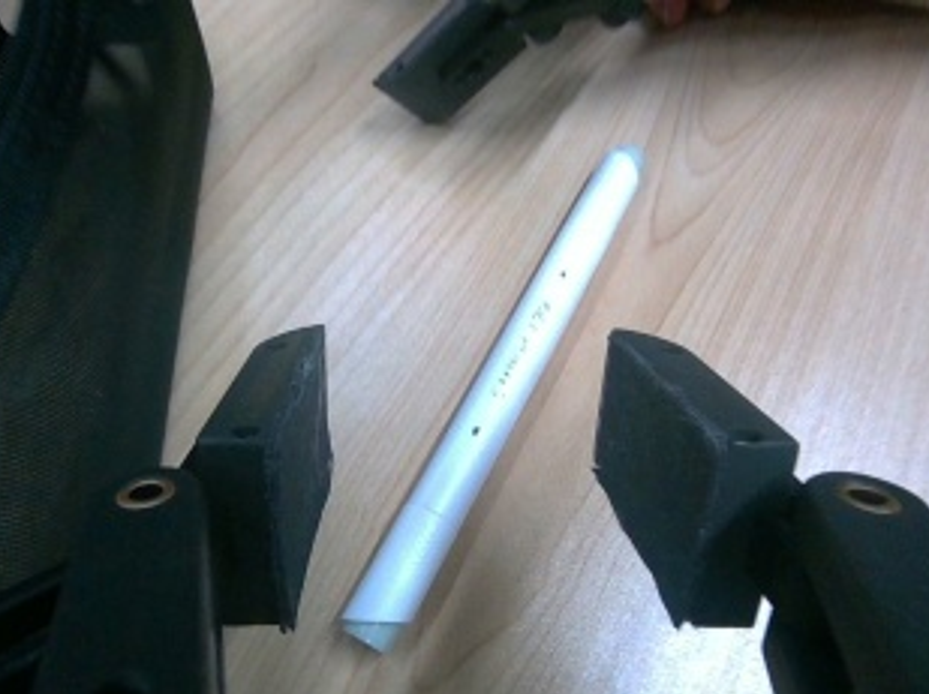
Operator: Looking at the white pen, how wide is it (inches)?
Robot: 0.5 in
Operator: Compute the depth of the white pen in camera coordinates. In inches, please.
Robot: 6.0 in
